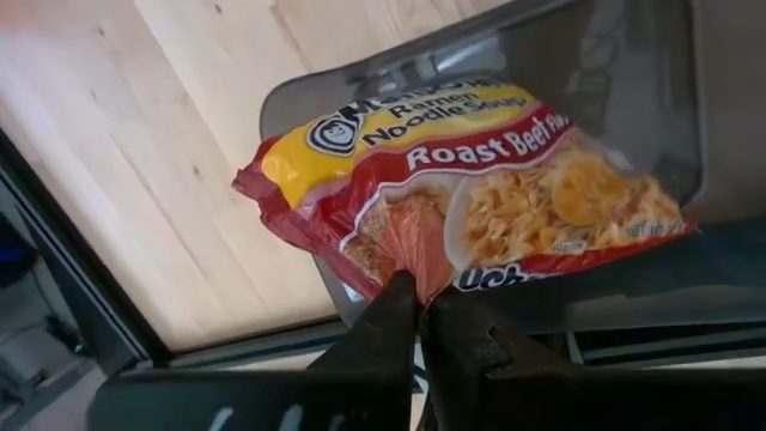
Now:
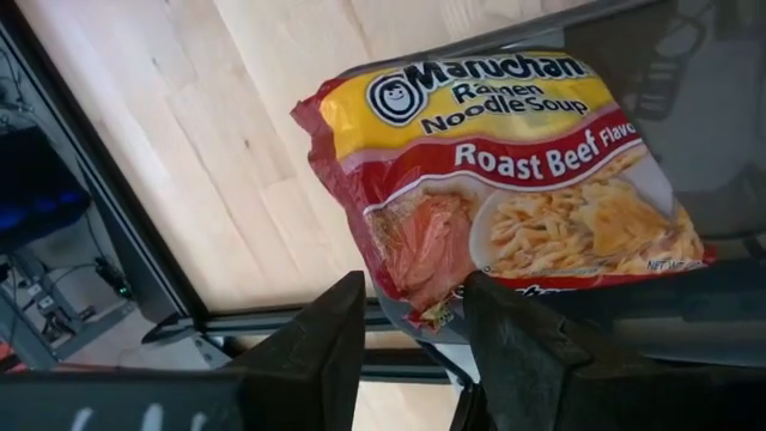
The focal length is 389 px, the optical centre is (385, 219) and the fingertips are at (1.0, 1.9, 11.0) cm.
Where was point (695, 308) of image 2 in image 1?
[635, 284]
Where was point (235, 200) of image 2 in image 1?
[188, 230]
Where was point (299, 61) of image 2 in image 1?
[240, 81]
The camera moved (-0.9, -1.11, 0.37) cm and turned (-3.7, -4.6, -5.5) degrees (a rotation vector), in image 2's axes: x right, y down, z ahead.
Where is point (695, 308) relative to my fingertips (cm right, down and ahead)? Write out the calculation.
Match in image 1: (635, 284)
Lens distortion: small
Corrected for the turn = (635, 284) rotated by (3.7, 4.6, 5.5) degrees = (672, 288)
Disparity in x = 672 - 695 = -23 px
Pixels from centre = 672 - 385 = 287 px
Depth = (focal length · move right - pixels from centre · move ahead) / disparity = (389 · (-0.9) - 287 · 0.37) / (-23) = (-350.1 - 106.19) / (-23) = -456.29 / (-23) = 19.8 cm
Right of the camera ≈ 16.0 cm
Down from the camera ≈ 4.6 cm
Offset = (right, down, depth) - fingertips = (16.0, 4.6, 19.8) - (1.0, 1.9, 11.0) = (15.0, 2.7, 8.8) cm
If I closed now, would that point be between the fingertips? no
